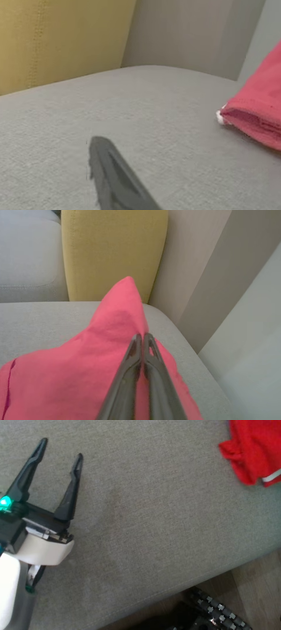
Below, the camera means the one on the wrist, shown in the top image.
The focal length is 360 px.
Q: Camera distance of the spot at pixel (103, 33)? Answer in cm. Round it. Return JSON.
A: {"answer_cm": 69}
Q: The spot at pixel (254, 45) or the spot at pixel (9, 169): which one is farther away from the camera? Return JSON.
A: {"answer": "spot at pixel (254, 45)"}
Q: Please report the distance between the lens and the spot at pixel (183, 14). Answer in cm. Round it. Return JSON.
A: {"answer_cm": 77}
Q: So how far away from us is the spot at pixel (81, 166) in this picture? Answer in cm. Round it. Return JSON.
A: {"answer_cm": 25}
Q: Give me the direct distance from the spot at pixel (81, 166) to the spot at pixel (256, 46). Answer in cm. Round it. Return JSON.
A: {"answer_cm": 82}
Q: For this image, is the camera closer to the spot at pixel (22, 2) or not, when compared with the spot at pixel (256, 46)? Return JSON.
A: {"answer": true}
